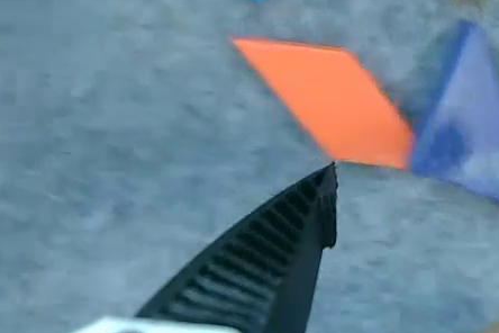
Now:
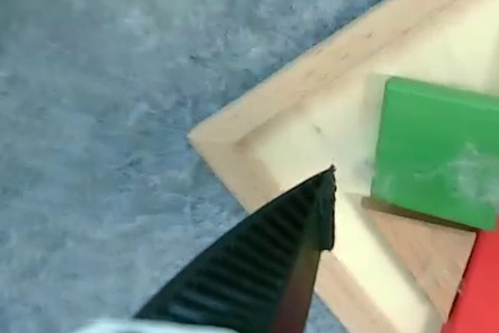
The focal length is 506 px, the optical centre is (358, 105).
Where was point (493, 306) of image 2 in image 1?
out of view
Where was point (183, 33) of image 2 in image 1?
out of view
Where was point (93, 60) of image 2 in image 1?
out of view
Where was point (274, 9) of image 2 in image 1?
out of view
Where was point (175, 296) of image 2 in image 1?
on the gripper
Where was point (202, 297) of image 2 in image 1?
on the gripper
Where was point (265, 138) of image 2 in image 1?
out of view
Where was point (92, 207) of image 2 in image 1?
out of view
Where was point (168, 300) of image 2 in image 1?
on the gripper
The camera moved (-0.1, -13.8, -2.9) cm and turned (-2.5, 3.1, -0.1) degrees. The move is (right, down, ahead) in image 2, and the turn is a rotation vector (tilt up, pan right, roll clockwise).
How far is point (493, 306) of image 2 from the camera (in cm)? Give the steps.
In image 1: out of view, so can't triangulate
Depth by eye ≈ 15.5 cm
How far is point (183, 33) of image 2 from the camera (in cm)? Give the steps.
In image 1: out of view, so can't triangulate
Depth by eye ≈ 14.4 cm
